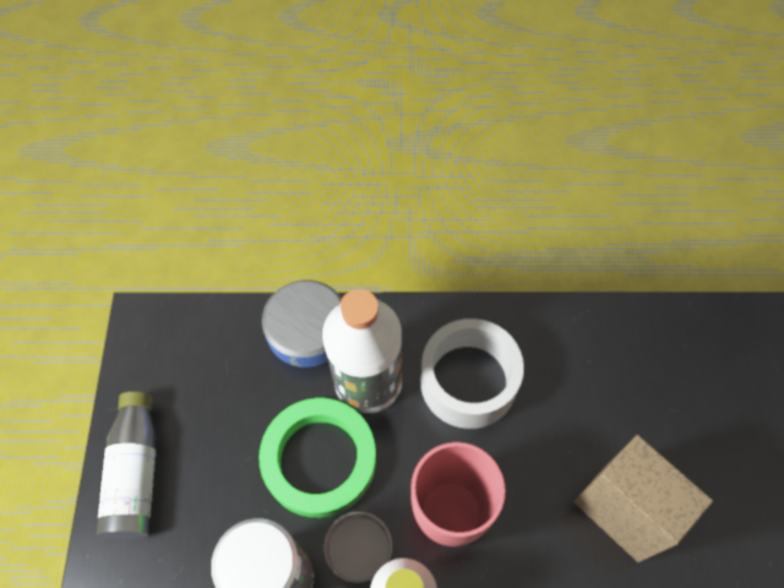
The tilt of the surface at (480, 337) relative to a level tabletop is 90°.
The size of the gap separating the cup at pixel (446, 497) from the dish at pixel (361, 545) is 2.8 centimeters.
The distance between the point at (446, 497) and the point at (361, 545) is 8.9 centimeters.
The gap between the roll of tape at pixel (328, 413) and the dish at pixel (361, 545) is 0.7 centimeters.
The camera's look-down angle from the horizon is 64°.
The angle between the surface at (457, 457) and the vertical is 2°.
